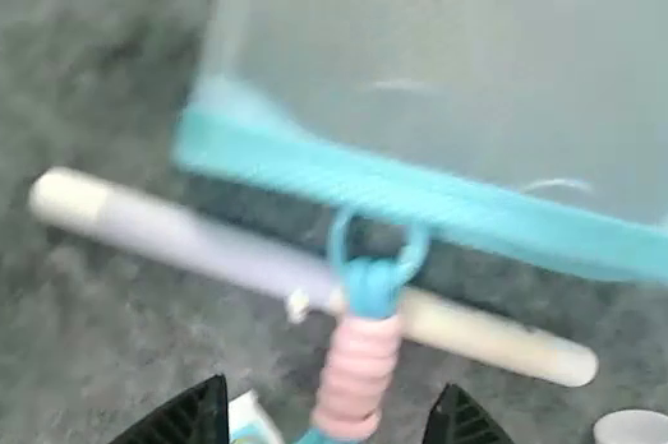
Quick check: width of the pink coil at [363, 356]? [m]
Looks like 0.015m.
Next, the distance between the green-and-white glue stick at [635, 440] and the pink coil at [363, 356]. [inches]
They're about 3.0in apart.
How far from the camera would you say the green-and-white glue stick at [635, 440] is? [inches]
5.8in from the camera.
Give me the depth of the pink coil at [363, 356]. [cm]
That's 12.9cm.
